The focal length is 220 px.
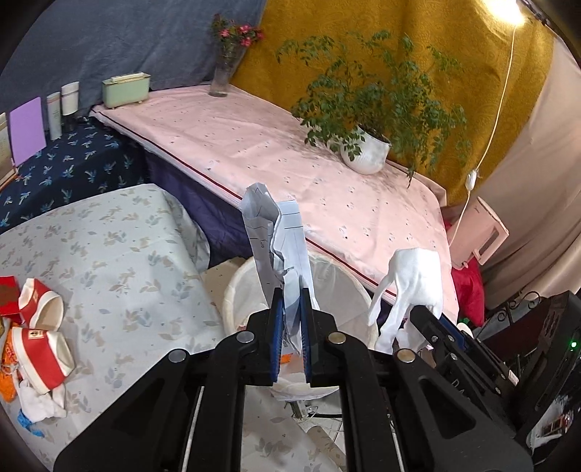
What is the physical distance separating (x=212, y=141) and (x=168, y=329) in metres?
0.49

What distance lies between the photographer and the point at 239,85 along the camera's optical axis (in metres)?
0.98

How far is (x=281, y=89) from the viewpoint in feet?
2.99

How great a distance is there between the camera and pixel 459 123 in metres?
0.46

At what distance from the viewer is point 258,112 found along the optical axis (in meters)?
0.83

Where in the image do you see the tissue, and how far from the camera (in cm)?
(414,276), 16.4 cm

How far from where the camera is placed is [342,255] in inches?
15.93

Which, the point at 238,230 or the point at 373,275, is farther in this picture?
the point at 238,230

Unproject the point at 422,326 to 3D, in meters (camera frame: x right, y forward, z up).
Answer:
(0.105, 0.146, -0.073)

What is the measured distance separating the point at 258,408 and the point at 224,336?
0.11 meters

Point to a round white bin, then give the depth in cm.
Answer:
[232,291], 30.3 cm

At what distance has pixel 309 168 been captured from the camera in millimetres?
601

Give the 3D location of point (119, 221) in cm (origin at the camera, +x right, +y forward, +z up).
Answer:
(-31.4, 31.8, 2.6)

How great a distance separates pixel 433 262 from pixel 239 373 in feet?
0.59

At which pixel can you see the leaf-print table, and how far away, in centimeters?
[120, 254], 28.0 centimeters

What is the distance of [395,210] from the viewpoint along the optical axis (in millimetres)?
617

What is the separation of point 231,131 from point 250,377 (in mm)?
695

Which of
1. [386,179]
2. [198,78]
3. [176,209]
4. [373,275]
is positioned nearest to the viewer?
[373,275]

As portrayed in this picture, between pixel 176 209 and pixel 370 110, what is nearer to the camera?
pixel 176 209

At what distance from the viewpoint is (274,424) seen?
200 millimetres
